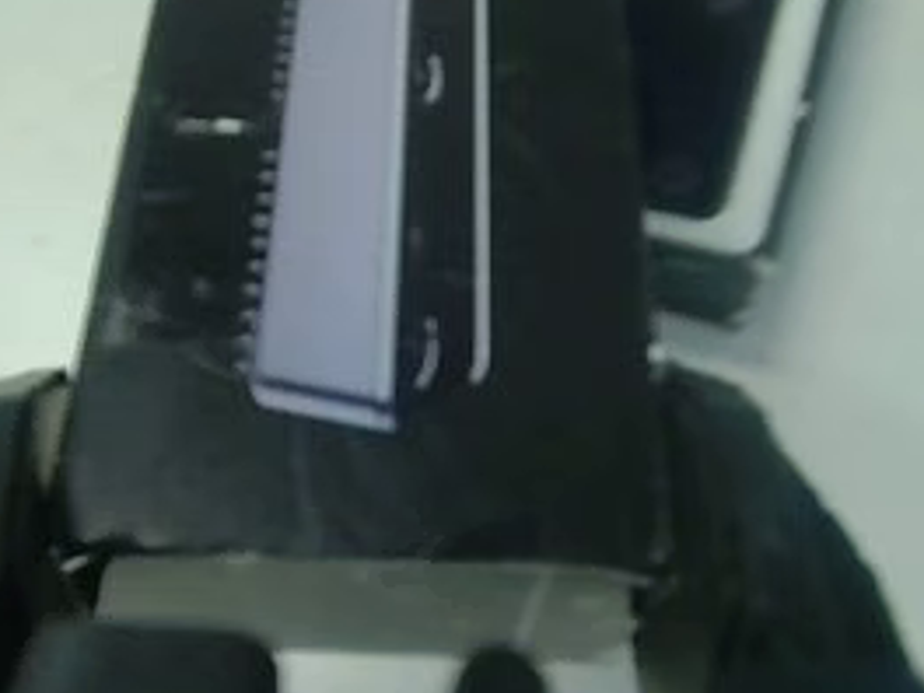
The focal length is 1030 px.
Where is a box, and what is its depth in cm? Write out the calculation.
Location: (365, 344)
Opposite edges: (113, 210), (642, 210)
Size in the image = 642 - 113 = 529 px
Real size ~ 5.3 cm
Distance = focal length * real size / size in the image = 1030 * 5.3 / 529 = 10.3 cm
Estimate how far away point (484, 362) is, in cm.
9.5
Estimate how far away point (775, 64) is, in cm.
18.8
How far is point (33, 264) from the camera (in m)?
0.21
